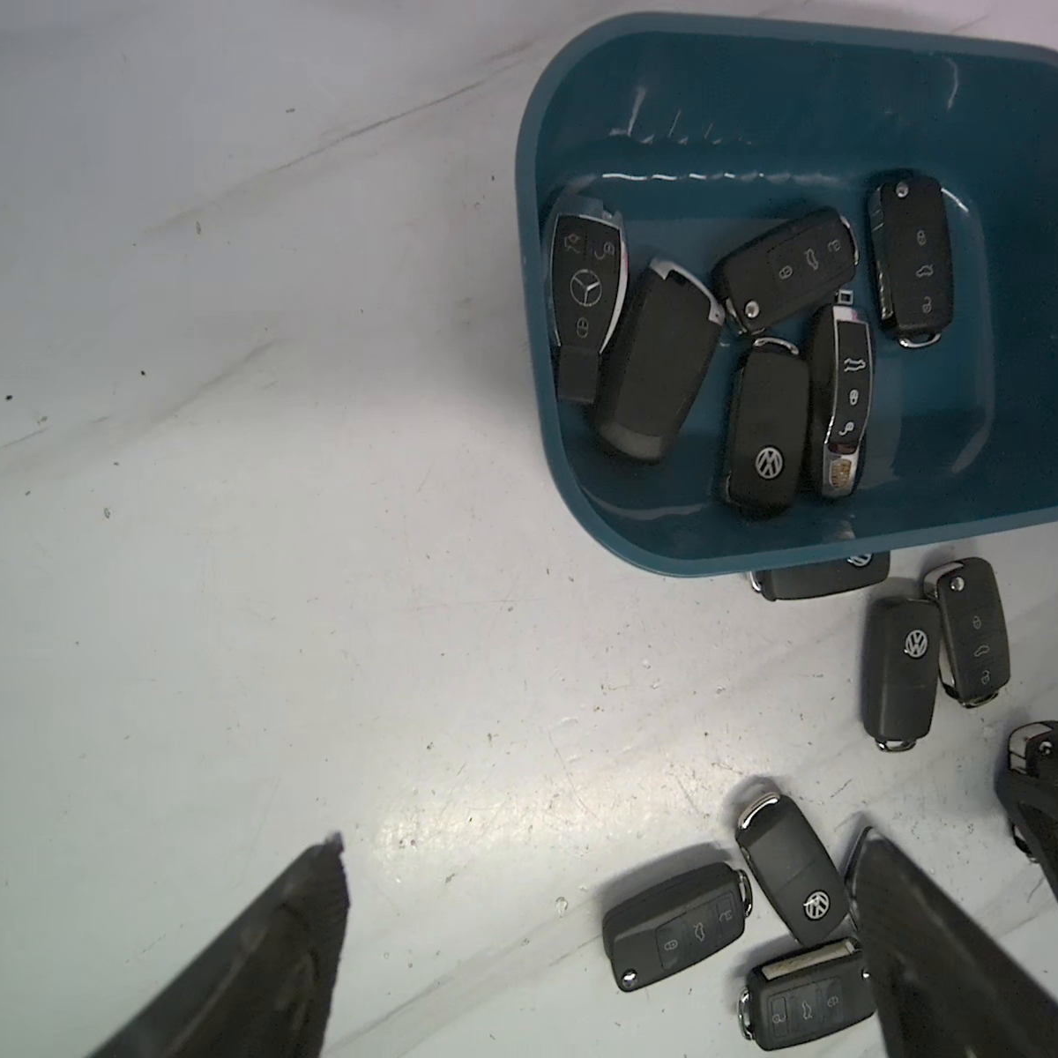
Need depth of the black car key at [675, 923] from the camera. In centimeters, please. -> About 25.3 centimeters.
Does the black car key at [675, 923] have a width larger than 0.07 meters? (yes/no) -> No.
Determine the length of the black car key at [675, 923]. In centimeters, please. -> About 6.8 centimeters.
